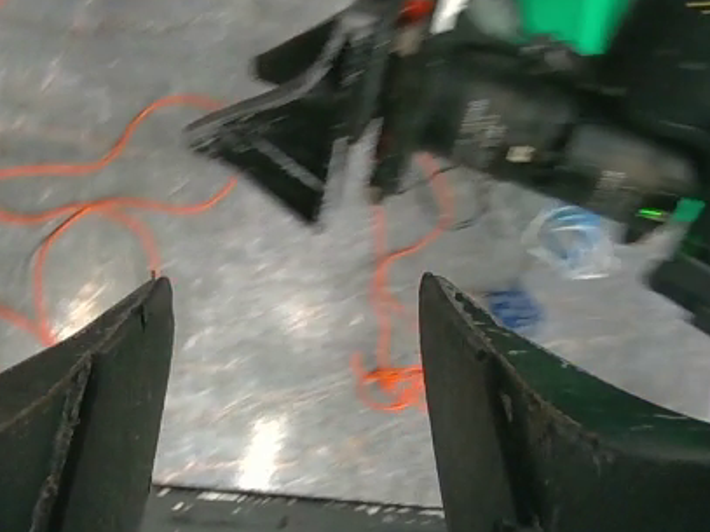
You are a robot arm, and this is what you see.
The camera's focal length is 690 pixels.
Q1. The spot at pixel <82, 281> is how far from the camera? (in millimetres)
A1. About 372 millimetres from the camera.

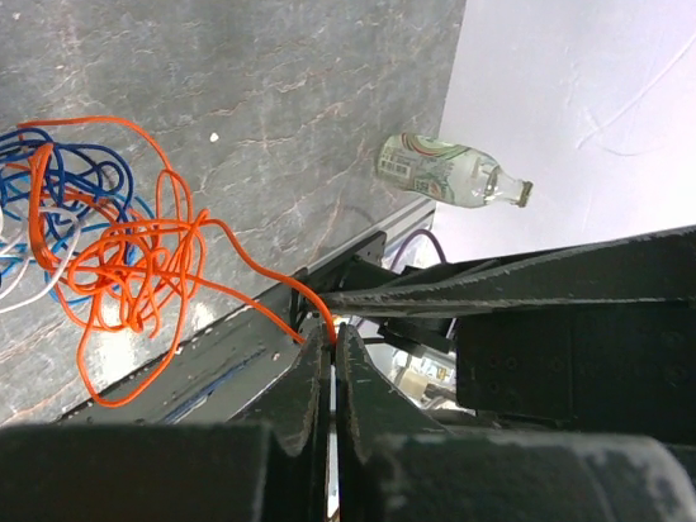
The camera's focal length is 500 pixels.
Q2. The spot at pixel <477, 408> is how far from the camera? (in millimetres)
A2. About 198 millimetres from the camera.

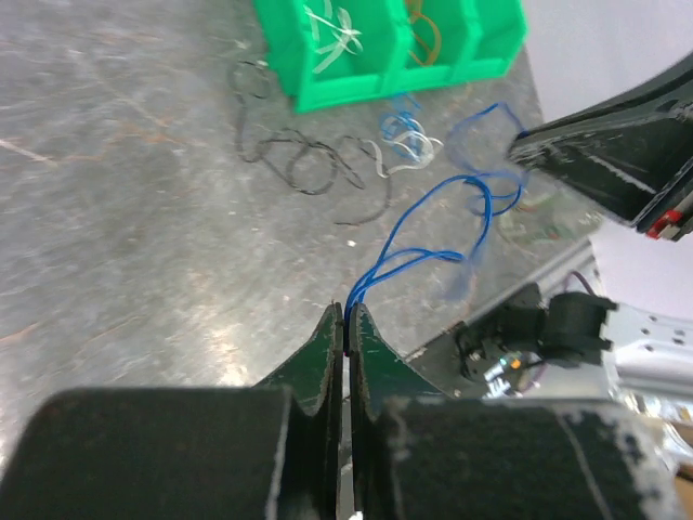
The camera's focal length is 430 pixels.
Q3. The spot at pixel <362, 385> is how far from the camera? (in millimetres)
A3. About 83 millimetres from the camera.

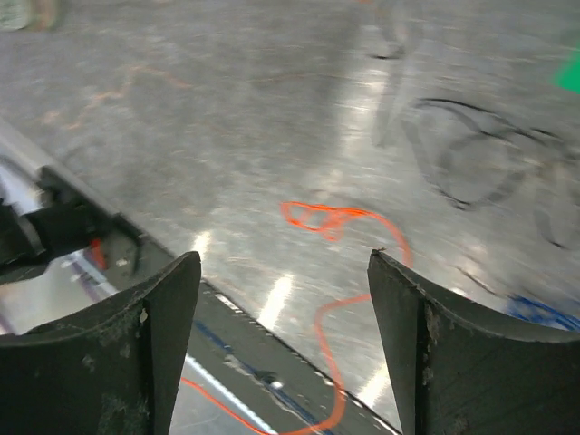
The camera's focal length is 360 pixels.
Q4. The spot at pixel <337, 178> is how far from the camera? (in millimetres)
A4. About 279 millimetres from the camera.

